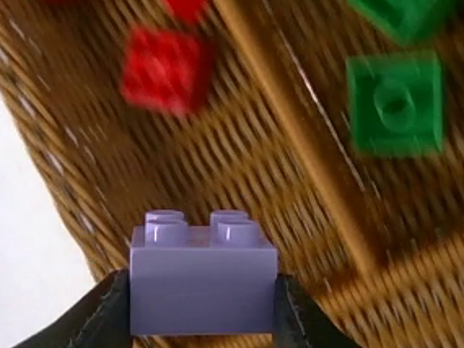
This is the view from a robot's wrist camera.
**If a bug swapped left and right in a detector, which object would it wrongly call the left one, the red lego seen at (x=168, y=69) or the small green brick seen at (x=396, y=90)? Answer in JSON.**
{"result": "the small green brick"}

**If a gripper meant to grasp the rightmost of the small green brick seen at (x=396, y=90) or the red lego seen at (x=168, y=69) in the image slipped onto the other one, which did it end up grasping? Answer in JSON.**
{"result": "the red lego"}

